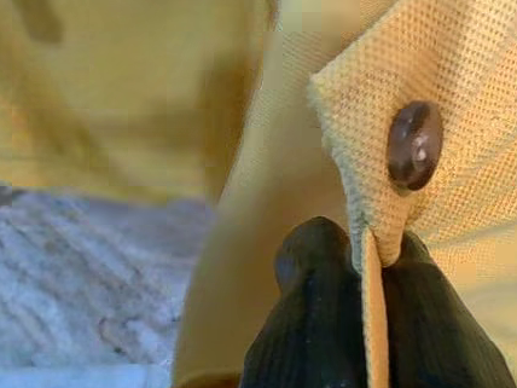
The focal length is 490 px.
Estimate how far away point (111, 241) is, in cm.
92.4
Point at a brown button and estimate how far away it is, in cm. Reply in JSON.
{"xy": [414, 146], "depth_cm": 6.4}
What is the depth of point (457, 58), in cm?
7.1
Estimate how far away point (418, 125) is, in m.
0.065
